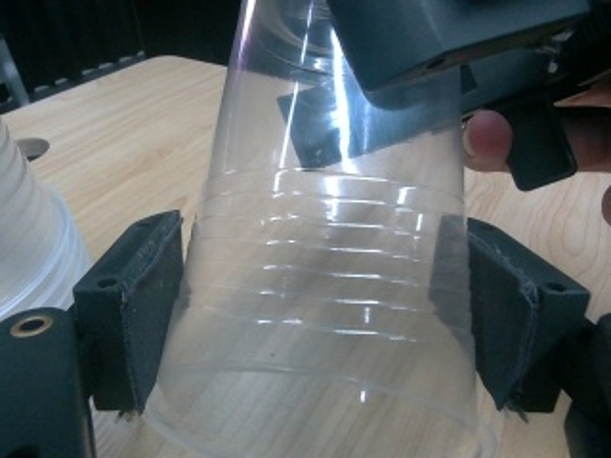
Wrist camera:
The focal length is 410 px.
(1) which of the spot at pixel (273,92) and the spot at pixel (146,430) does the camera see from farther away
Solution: spot at pixel (146,430)
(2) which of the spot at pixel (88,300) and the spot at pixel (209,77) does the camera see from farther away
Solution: spot at pixel (209,77)
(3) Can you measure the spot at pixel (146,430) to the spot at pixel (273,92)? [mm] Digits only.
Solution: 143
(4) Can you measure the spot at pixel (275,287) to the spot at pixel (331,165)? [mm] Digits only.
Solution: 24
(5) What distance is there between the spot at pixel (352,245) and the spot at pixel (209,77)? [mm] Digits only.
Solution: 433
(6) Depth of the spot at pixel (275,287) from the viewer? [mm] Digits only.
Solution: 72
